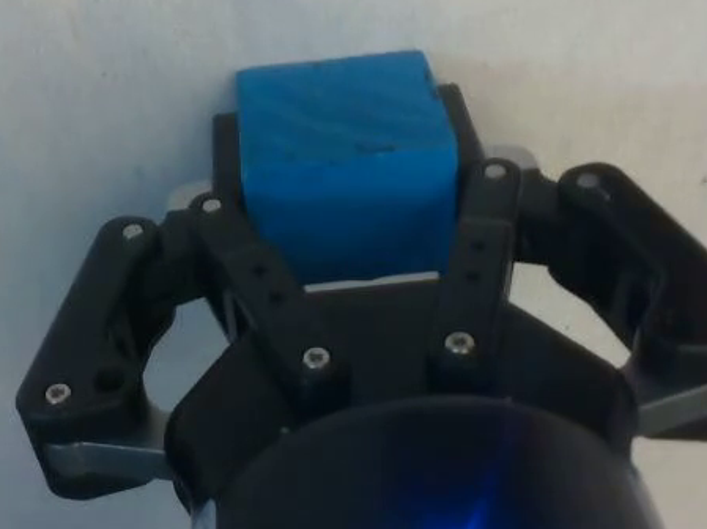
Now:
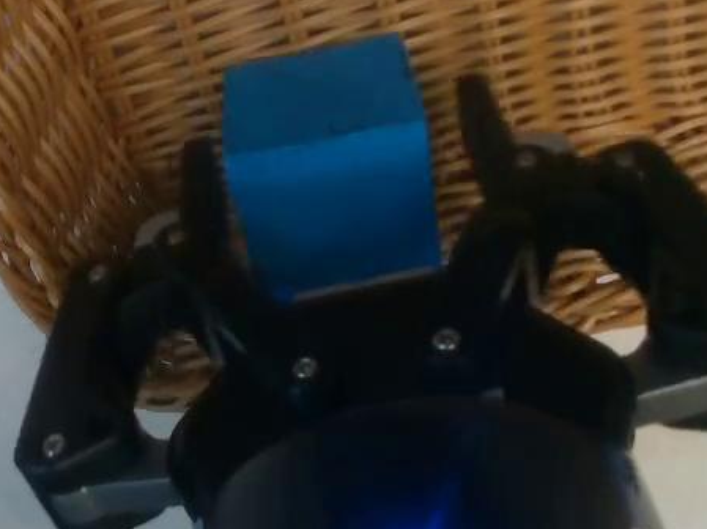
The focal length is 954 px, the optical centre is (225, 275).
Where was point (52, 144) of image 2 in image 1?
out of view
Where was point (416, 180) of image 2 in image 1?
moved
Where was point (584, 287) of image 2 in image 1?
out of view
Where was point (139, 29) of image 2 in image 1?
out of view
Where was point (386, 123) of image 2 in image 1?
moved
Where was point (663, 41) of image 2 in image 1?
out of view
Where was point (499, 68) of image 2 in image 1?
out of view
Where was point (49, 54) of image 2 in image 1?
out of view
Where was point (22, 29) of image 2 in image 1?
out of view
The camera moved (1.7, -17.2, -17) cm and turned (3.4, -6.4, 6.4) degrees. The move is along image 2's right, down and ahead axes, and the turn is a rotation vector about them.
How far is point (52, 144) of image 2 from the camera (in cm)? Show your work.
Same point in image 1: out of view, so can't triangulate
Estimated depth ~ 26.4 cm
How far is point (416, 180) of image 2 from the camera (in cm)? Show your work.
Same point in image 1: it moved, so can't triangulate
Estimated depth ~ 23.1 cm
